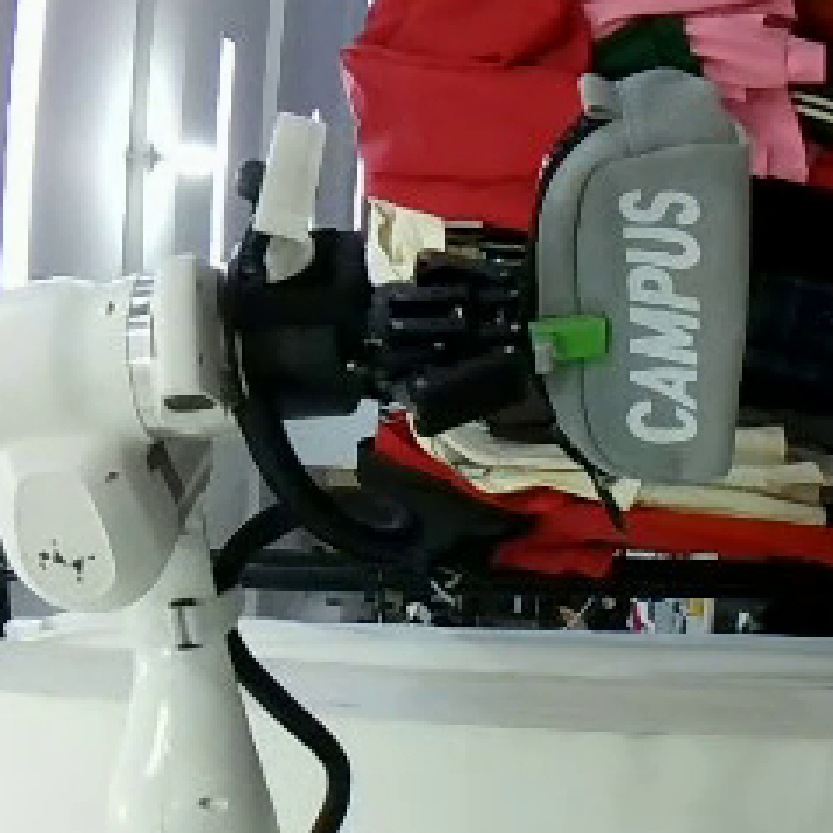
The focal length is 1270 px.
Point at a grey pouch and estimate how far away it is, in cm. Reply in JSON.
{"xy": [645, 187], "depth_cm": 55.0}
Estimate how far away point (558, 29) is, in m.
1.72
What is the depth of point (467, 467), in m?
1.89
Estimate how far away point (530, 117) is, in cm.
175.3
